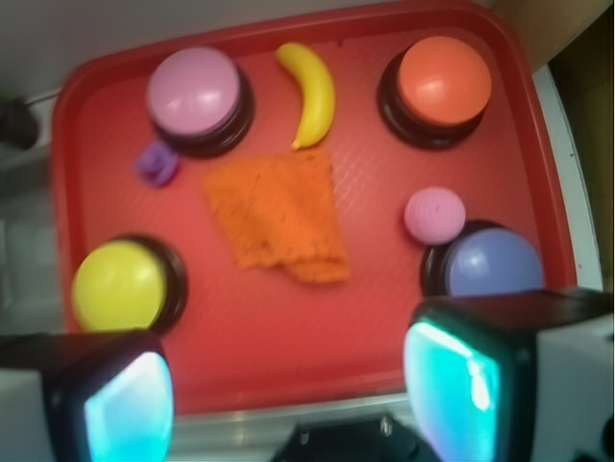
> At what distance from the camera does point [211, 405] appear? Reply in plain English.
The depth is 9.4 inches.
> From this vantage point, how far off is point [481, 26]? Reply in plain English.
It's 10.1 inches away.
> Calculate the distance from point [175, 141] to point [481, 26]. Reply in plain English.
My estimate is 11.0 inches.
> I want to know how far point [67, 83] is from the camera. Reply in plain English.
About 10.3 inches.
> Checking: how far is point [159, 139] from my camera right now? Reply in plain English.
Its depth is about 10.3 inches.
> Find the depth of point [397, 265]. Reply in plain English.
9.9 inches, roughly.
